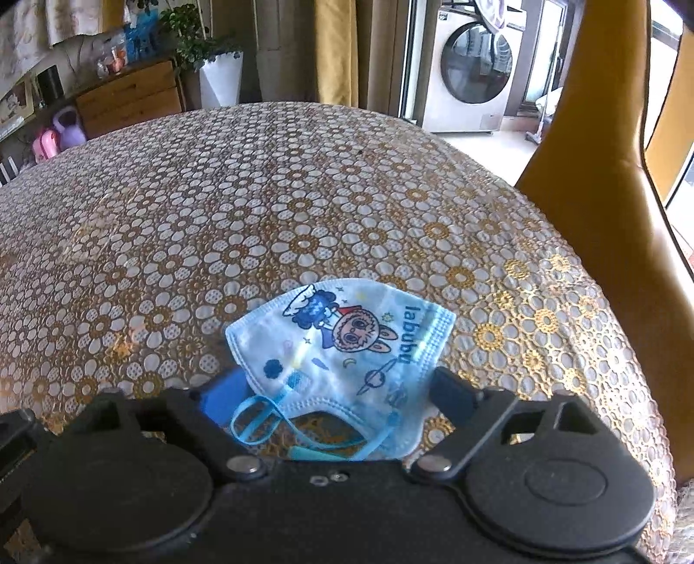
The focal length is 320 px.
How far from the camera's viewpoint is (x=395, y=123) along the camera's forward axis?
353 mm

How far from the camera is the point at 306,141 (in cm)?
31.5

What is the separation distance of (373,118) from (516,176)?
4.247 ft

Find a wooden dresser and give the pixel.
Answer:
(130, 96)

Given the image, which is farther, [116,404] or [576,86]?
[576,86]

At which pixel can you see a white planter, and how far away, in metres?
(221,78), 1.182 metres

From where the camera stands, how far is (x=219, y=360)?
16.3 cm

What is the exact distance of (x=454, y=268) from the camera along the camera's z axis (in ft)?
0.673

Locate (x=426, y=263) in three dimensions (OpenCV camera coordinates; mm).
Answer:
(56, -21, 207)

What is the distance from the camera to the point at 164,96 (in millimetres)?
1106

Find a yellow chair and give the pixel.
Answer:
(607, 152)

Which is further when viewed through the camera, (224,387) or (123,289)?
(123,289)

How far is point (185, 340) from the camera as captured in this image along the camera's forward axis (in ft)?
0.556

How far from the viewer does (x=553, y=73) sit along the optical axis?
136.4 cm

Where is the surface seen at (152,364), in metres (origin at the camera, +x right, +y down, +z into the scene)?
(-0.108, 0.039, 0.159)

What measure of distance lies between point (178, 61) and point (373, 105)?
0.923m

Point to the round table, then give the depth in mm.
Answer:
(260, 208), 242 mm

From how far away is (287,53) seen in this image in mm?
1129

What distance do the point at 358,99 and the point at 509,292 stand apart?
53.38 inches

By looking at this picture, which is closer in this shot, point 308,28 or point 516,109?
point 308,28

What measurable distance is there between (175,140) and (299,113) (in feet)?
0.536
